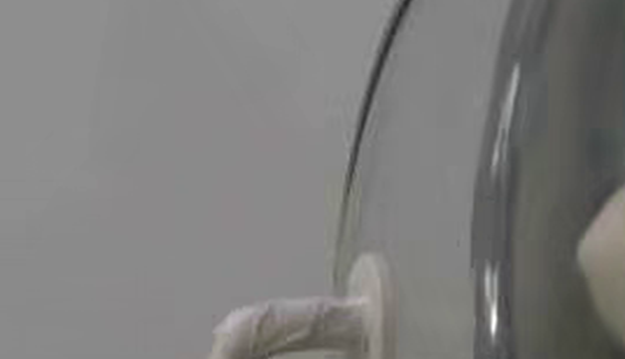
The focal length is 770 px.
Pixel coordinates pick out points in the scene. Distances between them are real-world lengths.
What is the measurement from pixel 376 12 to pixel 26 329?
1.167 ft

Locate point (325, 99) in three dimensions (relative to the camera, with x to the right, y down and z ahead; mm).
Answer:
(7, -60, 603)

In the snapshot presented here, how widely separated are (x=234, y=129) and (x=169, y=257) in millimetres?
108

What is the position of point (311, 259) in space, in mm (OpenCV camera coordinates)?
(-3, 61, 581)

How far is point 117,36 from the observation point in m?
0.57

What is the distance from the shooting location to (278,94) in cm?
59.3

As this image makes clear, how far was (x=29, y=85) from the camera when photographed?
0.54 metres

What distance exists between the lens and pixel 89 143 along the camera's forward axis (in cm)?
54.8

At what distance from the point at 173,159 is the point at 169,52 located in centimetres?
8.0

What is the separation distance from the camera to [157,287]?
0.55 metres

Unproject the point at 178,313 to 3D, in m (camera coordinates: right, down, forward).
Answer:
(-0.098, 0.097, 0.546)

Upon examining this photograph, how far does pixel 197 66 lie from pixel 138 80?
0.04 meters

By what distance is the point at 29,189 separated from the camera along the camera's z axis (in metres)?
0.53

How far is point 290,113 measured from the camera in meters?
0.59

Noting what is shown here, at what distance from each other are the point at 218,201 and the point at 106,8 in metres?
0.17

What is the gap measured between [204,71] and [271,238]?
0.14 meters

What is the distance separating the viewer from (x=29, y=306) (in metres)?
0.52

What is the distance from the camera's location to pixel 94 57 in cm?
55.9
